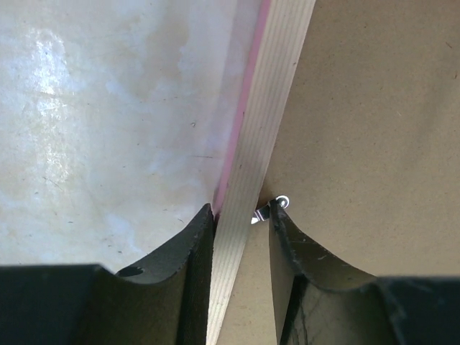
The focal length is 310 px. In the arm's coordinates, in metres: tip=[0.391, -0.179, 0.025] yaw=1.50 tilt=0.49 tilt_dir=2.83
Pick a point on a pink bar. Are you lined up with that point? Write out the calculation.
Pink bar: at (263, 14)
Going straight down, the gripper lands at: (241, 208)
Error right in the picture ≈ 0.009 m
Error up in the picture ≈ 0.086 m
Picture right, in the arm's axes = (cos(yaw), sin(yaw)) = (cos(1.50), sin(1.50)) = (0.071, 0.997)
Picture up, in the arm's axes = (-sin(yaw), cos(yaw)) = (-0.997, 0.071)
Move = error right × picture right + error up × picture up = 0.009 × (0.071, 0.997) + 0.086 × (-0.997, 0.071) = (-0.085, 0.015) m
Target = tip + move = (0.391, -0.179) + (-0.085, 0.015) = (0.306, -0.164) m
Distance to move = √((-0.085)² + 0.015²) = 0.086 m
Lined up (within 0.02 m)? 0.086 ≥ 0.02, so no
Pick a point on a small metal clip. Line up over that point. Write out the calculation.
Small metal clip: at (261, 213)
Going straight down, the gripper lands at: (241, 208)
Error right in the picture ≈ 0.010 m
Error up in the picture ≈ -0.005 m
Picture right, in the arm's axes = (cos(yaw), sin(yaw)) = (cos(1.50), sin(1.50)) = (0.071, 0.997)
Picture up, in the arm's axes = (-sin(yaw), cos(yaw)) = (-0.997, 0.071)
Move = error right × picture right + error up × picture up = 0.010 × (0.071, 0.997) + (-0.005) × (-0.997, 0.071) = (0.006, 0.010) m
Target = tip + move = (0.391, -0.179) + (0.006, 0.010) = (0.397, -0.169) m
Distance to move = √(0.006² + 0.010²) = 0.012 m
Lined up already (within 0.02 m)? 0.012 < 0.02, so yes
